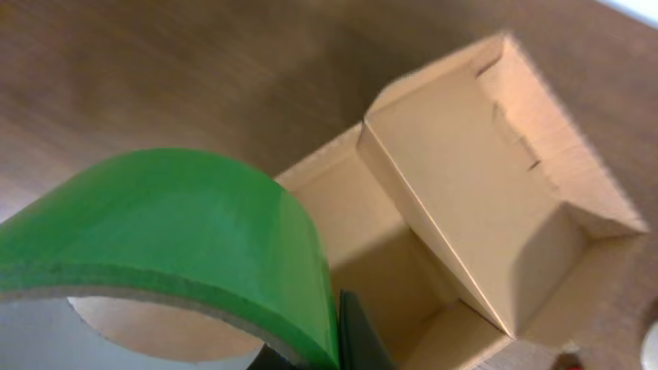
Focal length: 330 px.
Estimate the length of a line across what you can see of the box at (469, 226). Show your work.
True size: about 20.7 cm
Edges: (377, 97), (553, 345)
Size in pixels = sqrt((553 - 377)^2 + (345 - 97)^2) = 304 px
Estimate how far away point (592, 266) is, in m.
0.262
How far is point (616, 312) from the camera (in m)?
0.327
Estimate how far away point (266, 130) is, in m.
0.356
